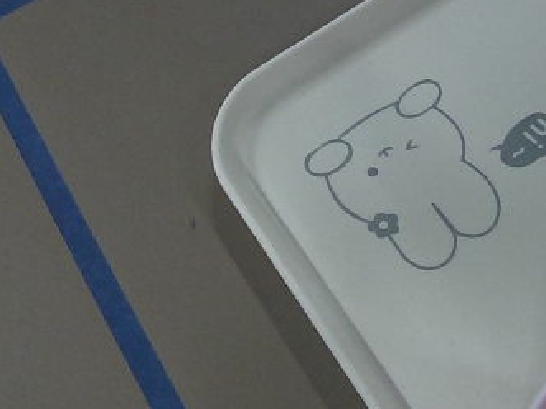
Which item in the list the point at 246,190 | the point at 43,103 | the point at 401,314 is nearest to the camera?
the point at 401,314

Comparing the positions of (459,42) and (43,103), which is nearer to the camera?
(459,42)

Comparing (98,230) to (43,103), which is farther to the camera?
(43,103)

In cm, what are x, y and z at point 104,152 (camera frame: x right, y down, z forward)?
(-6.4, -2.0, 30.2)

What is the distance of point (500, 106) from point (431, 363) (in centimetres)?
9.9

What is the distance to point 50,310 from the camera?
0.283 metres

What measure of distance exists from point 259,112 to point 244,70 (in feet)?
0.075

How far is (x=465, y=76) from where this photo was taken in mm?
287

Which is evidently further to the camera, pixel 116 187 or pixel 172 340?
pixel 116 187

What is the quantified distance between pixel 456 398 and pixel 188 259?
0.344ft

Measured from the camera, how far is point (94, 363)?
0.274 meters

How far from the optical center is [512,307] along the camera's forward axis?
0.838 feet

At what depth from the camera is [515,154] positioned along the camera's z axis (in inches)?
10.77

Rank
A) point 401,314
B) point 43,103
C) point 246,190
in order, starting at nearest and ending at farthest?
point 401,314 < point 246,190 < point 43,103

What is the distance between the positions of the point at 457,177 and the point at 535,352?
0.067 meters

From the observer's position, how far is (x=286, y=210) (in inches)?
11.00

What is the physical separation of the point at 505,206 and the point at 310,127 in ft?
0.255

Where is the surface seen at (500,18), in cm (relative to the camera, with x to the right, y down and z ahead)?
(8.9, -7.3, 29.3)

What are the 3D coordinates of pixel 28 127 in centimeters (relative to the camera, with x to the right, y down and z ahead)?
(-9.6, -3.0, 31.1)

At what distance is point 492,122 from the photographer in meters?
0.279

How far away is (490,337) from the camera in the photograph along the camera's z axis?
253 millimetres

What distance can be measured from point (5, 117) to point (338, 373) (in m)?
0.166

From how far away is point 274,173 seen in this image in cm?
28.5
